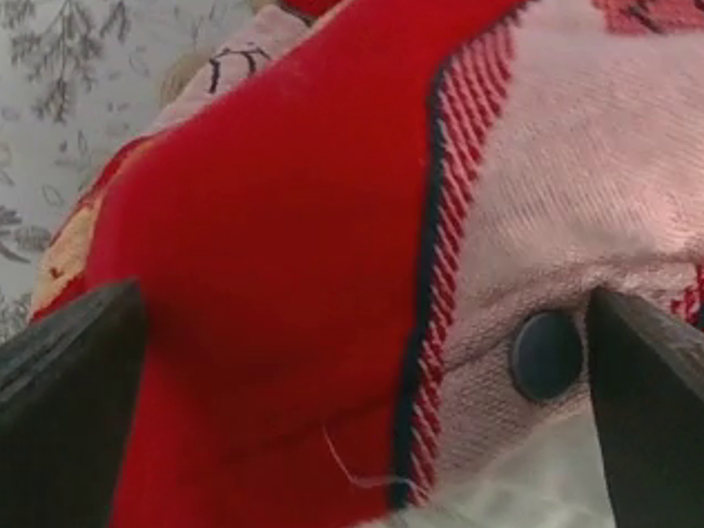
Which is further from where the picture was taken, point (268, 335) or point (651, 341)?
point (268, 335)

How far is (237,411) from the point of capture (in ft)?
0.484

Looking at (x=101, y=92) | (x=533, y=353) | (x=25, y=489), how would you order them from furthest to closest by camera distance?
(x=101, y=92)
(x=533, y=353)
(x=25, y=489)

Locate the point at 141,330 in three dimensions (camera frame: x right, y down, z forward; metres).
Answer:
(-0.034, 0.010, 0.155)

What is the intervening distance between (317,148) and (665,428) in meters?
0.063

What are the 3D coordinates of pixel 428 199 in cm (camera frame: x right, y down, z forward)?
(1.1, -0.9, 13.9)

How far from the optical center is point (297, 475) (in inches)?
5.71

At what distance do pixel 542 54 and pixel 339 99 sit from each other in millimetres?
32

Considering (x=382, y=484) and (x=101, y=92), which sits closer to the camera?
(x=382, y=484)

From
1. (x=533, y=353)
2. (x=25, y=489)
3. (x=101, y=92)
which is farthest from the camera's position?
(x=101, y=92)

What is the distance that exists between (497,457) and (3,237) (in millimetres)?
256

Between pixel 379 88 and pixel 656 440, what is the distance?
64 millimetres

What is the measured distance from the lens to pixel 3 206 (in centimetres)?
35.0

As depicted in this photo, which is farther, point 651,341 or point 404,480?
point 404,480

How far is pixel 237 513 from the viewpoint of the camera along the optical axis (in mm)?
149

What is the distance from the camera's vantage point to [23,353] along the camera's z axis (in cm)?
11.4

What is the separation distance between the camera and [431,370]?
139mm

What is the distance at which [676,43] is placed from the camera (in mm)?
145

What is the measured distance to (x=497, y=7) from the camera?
0.491 ft

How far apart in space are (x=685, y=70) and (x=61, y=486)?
0.343 feet

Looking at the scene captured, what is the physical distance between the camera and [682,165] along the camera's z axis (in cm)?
13.6

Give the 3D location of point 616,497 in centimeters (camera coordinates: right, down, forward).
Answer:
(3.7, 3.2, 13.4)

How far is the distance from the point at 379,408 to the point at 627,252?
42 mm
